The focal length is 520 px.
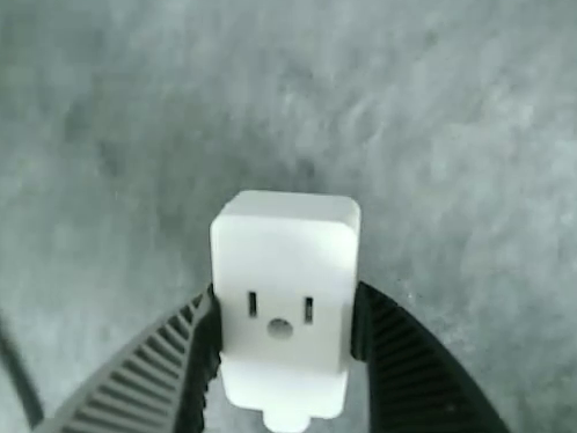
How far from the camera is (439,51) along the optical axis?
123 mm

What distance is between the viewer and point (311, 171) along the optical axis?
13.7cm

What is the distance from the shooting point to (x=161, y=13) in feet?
0.400

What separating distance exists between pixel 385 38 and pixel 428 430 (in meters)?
0.085

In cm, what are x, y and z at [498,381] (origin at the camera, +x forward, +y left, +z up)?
(16.3, -6.5, -5.1)

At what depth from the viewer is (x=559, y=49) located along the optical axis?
12.2cm

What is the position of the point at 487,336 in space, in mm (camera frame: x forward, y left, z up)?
(156, -59, -36)

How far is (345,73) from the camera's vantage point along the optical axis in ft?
0.414

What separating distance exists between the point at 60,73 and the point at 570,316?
0.154m

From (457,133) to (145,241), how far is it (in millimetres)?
88

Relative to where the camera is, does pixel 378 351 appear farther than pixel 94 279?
No

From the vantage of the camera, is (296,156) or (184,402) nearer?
(184,402)

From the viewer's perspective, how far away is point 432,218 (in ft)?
0.460

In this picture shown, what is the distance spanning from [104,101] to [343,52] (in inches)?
2.37

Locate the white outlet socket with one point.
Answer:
(284, 272)

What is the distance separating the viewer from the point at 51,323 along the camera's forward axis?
160mm

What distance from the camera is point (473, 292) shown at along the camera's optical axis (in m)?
0.150

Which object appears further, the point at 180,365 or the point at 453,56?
the point at 453,56
